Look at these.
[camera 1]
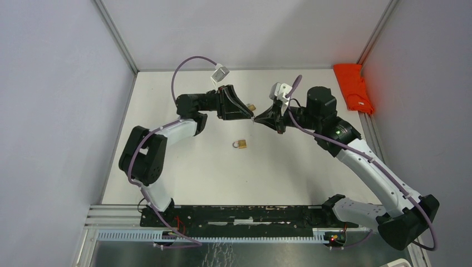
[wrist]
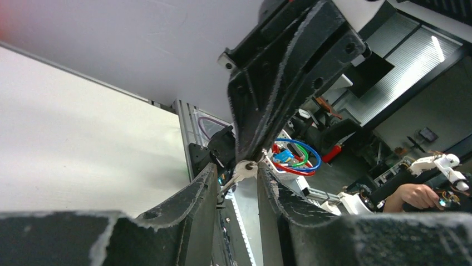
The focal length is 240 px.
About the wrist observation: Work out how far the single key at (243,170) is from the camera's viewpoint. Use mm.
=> 166 mm.
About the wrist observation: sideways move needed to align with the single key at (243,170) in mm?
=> Right by 5 mm.
